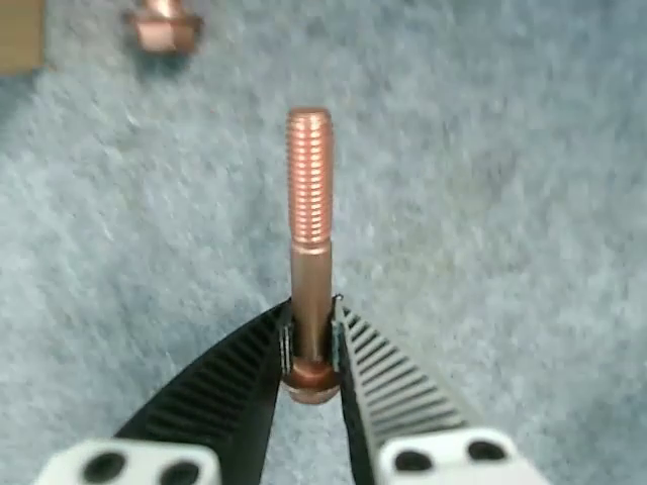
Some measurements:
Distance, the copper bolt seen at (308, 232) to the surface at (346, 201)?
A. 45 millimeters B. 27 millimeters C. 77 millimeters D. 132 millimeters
A
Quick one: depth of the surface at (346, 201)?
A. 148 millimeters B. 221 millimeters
A
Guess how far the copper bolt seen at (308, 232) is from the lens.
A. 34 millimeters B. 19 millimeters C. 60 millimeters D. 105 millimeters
D
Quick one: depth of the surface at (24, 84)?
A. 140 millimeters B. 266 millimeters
A
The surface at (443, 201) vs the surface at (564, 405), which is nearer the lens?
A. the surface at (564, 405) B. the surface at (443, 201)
B
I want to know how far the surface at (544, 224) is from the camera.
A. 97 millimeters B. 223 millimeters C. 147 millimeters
C
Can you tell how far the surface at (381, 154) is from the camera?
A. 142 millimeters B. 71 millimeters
A
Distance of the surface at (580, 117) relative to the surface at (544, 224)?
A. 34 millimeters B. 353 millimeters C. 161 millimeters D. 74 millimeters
A
